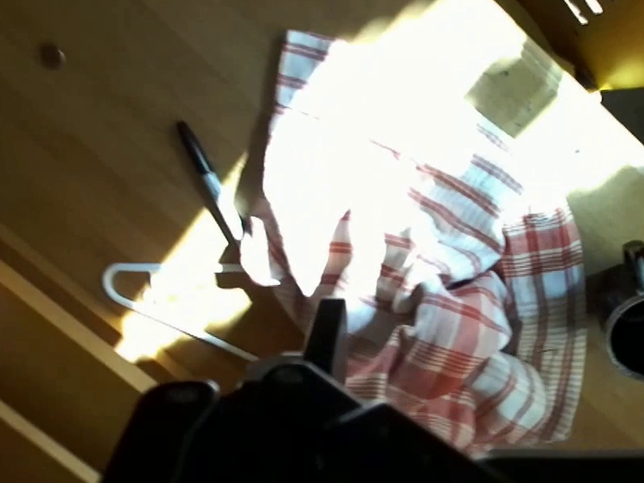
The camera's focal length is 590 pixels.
The spot at [527, 378] sits 467 mm from the camera.
Measured from the camera, the farther of the spot at [282, 305] and the spot at [378, 332] is the spot at [282, 305].
Measured from the camera, the spot at [527, 177] is 458 mm away.
